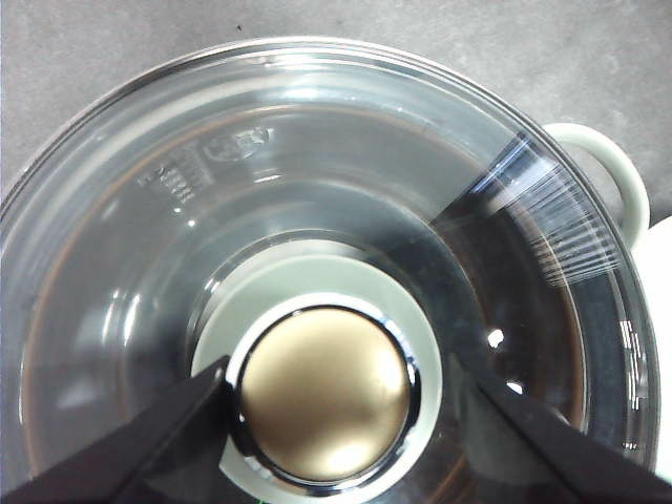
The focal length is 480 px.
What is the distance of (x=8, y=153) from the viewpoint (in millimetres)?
301

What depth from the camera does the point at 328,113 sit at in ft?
0.64

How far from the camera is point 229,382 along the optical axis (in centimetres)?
11.2

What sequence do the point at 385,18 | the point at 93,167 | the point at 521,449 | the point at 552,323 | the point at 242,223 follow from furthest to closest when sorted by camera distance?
1. the point at 385,18
2. the point at 242,223
3. the point at 552,323
4. the point at 93,167
5. the point at 521,449

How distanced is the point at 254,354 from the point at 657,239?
0.31 metres

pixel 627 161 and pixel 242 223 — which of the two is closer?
pixel 627 161

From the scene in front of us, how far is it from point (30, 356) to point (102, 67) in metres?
0.22

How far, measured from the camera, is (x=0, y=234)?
15.8 centimetres

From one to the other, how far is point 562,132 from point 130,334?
215 mm

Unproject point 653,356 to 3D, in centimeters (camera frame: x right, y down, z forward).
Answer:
(11.0, 3.8, 17.4)

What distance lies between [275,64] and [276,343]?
11.2 centimetres

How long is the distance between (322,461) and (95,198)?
0.423ft

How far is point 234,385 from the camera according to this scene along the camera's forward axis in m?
0.11

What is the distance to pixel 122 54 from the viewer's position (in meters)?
0.32

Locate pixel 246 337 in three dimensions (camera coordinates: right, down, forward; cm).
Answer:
(-2.4, 2.0, 11.0)

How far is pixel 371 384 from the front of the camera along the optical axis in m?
0.11

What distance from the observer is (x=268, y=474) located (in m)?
0.11

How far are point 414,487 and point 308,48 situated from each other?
8.53 inches

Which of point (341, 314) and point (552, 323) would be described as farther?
point (552, 323)

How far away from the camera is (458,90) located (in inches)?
7.09

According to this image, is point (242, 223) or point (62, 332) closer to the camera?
point (62, 332)

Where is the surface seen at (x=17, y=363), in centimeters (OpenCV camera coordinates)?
(-11.7, 4.0, 16.9)

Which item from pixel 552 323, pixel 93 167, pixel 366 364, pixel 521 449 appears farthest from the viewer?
pixel 552 323
